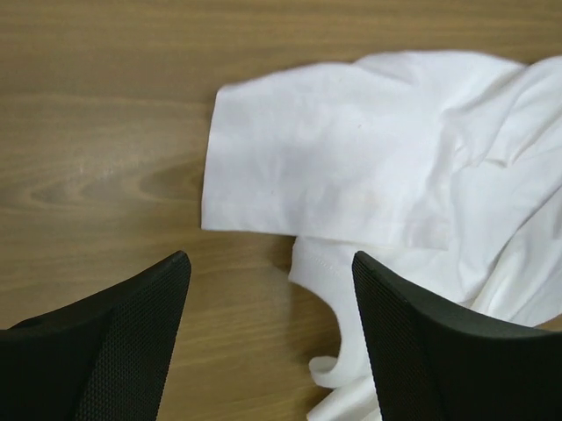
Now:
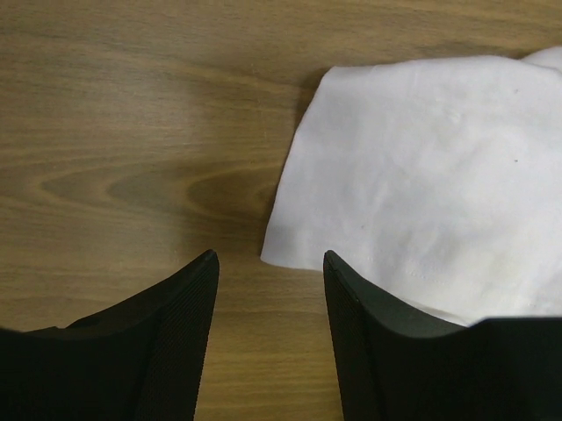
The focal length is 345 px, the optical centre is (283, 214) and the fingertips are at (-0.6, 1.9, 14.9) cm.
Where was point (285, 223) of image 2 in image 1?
[215, 199]
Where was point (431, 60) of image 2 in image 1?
[284, 71]
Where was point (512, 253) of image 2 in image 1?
[376, 191]
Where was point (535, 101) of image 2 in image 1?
[354, 85]
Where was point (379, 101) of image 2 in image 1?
[258, 102]
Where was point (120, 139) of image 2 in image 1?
[86, 154]
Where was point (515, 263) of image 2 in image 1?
[381, 197]
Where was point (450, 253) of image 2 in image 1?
[334, 198]
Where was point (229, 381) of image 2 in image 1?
[196, 337]
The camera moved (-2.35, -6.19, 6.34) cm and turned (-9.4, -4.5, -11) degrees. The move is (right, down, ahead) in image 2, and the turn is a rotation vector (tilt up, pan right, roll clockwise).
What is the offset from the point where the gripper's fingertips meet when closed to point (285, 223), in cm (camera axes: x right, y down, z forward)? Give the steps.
In image 1: (215, 199)
Lens distortion: small
With the camera's turn undone = (215, 199) rotated by (9.4, 4.5, 11) degrees = (251, 132)
Shift in y = 132 - 223 = -91 px
Pixels from centre = 132 - 214 = -82 px
Depth = (focal length * move down - pixels from centre * move ahead) / shift = (345 * (-6.19) - (-82) * 6.34) / (-91) = (-2135.55 - (-519.88)) / (-91) = -1615.67 / (-91) = 17.8 cm
Right of the camera = (x - centre x) * depth / focal length = (285 - 283) * 17.8 / 345 = 0.1 cm
Down from the camera = (y - centre y) * depth / focal length = (223 - 214) * 17.8 / 345 = 0.5 cm
Offset = (right, down, depth) - fingertips = (0.1, 0.5, 17.8) - (-0.6, 1.9, 14.9) = (0.7, -1.4, 2.9) cm
Would the fingertips close on that exact spot? no
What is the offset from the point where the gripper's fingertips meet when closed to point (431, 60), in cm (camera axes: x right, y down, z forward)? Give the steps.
In image 1: (284, 71)
Lens distortion: small
With the camera's turn undone = (284, 71) rotated by (9.4, 4.5, 11) degrees = (348, 4)
Shift in x = 348 - 431 = -83 px
Pixels from centre = 348 - 283 = 65 px
Depth = (focal length * move right - pixels from centre * move ahead) / shift = (345 * (-2.35) - 65 * 6.34) / (-83) = (-810.75 - 412.1) / (-83) = -1222.85 / (-83) = 14.7 cm
Right of the camera = (x - centre x) * depth / focal length = (431 - 283) * 14.7 / 345 = 6.3 cm
Down from the camera = (y - centre y) * depth / focal length = (60 - 214) * 14.7 / 345 = -6.6 cm
Offset = (right, down, depth) - fingertips = (6.3, -6.6, 14.7) - (-0.6, 1.9, 14.9) = (6.9, -8.5, -0.2) cm
Would the fingertips close on that exact spot? no
